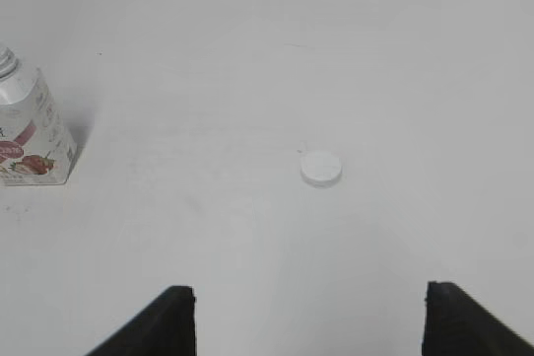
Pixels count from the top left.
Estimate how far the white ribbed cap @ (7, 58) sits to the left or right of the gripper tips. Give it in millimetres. 226 mm to the left
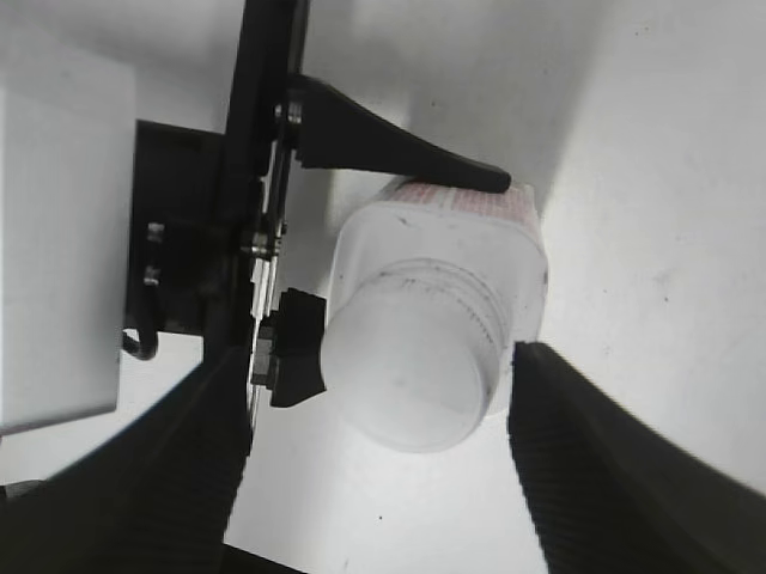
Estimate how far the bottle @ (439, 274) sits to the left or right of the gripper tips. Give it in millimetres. 14 mm to the right
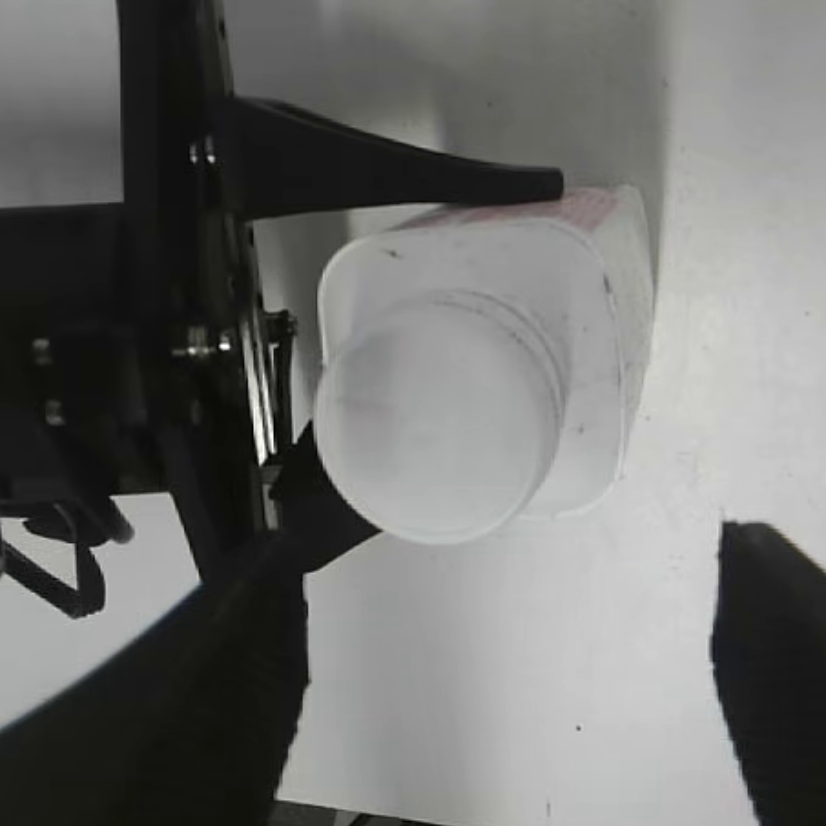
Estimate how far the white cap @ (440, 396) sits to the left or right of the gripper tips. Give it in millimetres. 10 mm to the left
